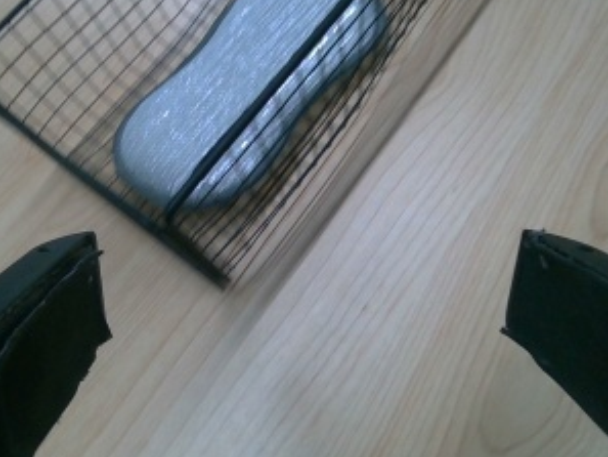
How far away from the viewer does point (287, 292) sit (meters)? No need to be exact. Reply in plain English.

Close to 0.21 meters.

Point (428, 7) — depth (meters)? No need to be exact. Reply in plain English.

I'd say 0.26 meters.

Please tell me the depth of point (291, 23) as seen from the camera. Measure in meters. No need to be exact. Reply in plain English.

Depth: 0.24 meters.

